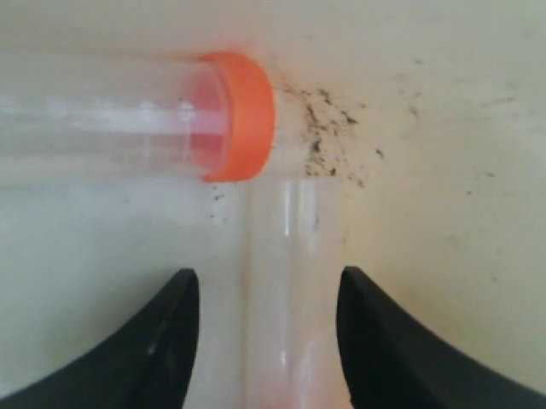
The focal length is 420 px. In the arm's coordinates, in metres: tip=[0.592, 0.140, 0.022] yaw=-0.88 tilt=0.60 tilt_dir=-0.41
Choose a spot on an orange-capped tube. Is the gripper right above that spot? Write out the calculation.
Orange-capped tube: pixel (80, 115)
Spot straight below the gripper: (244, 282)
Offset right in the image ≈ -0.048 m
Offset up in the image ≈ 0.049 m
Image right, in the arm's axes = (cos(yaw), sin(yaw)) = (cos(-0.88), sin(-0.88)) = (0.637, -0.771)
Image up, in the arm's axes = (-sin(yaw), cos(yaw)) = (0.771, 0.637)
Move = offset right × image right + offset up × image up = -0.048 × (0.637, -0.771) + 0.049 × (0.771, 0.637) = (0.007, 0.068) m
Target = tip + move = (0.592, 0.140) + (0.007, 0.068) = (0.599, 0.208) m
Distance to move = √(0.007² + 0.068²) = 0.068 m
Lined up (within 0.02 m)? 0.068 ≥ 0.02, so no
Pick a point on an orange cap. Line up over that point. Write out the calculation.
Orange cap: pixel (251, 104)
Spot straight below the gripper: (244, 282)
Offset right in the image ≈ -0.010 m
Offset up in the image ≈ 0.054 m
Image right, in the arm's axes = (cos(yaw), sin(yaw)) = (cos(-0.88), sin(-0.88)) = (0.637, -0.771)
Image up, in the arm's axes = (-sin(yaw), cos(yaw)) = (0.771, 0.637)
Move = offset right × image right + offset up × image up = -0.010 × (0.637, -0.771) + 0.054 × (0.771, 0.637) = (0.035, 0.042) m
Target = tip + move = (0.592, 0.140) + (0.035, 0.042) = (0.627, 0.182) m
Distance to move = √(0.035² + 0.042²) = 0.055 m
Lined up already (within 0.02 m)? 0.055 ≥ 0.02, so no
